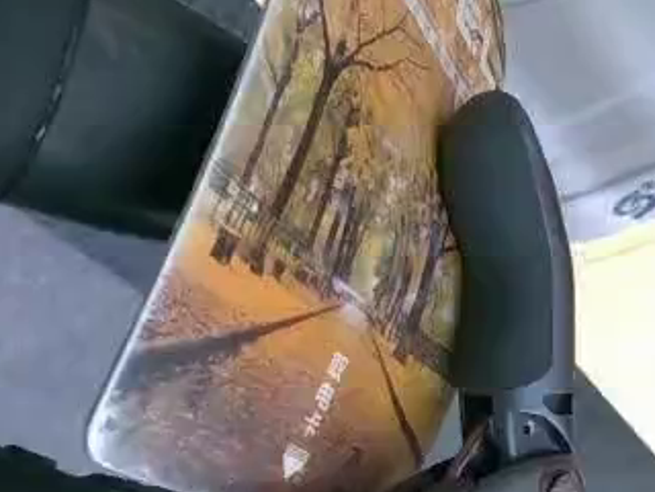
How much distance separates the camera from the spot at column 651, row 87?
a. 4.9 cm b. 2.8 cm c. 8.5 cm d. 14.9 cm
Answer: d. 14.9 cm
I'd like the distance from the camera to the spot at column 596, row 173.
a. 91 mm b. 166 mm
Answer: b. 166 mm
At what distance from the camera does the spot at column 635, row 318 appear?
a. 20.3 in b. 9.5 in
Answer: b. 9.5 in
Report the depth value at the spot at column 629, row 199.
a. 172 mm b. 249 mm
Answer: a. 172 mm
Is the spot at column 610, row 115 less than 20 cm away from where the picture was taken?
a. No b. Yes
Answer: b. Yes
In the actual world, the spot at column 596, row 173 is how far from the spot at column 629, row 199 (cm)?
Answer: 1.1 cm
